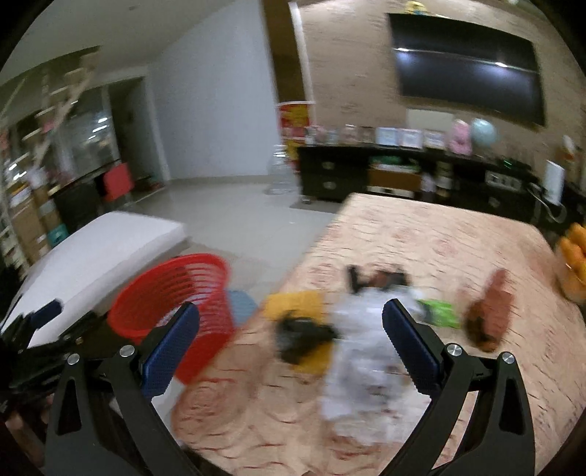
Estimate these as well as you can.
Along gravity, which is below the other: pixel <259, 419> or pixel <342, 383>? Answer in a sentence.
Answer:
It's pixel <259, 419>.
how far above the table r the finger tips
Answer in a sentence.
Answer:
I'd estimate 0.153m.
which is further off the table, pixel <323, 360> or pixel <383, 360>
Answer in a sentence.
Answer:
Pixel <383, 360> is higher.
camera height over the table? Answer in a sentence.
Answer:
The camera is at 0.251m.
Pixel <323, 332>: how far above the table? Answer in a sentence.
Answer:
Its height is 0.052m.
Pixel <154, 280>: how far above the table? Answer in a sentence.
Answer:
Its height is 0.036m.
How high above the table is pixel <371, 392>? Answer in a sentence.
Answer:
Its height is 0.040m.
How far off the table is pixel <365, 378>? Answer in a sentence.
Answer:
It's 0.050m up.
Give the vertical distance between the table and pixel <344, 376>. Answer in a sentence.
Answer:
Its height is 0.049m.
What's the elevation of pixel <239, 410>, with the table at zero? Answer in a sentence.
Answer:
It's 0.000m up.
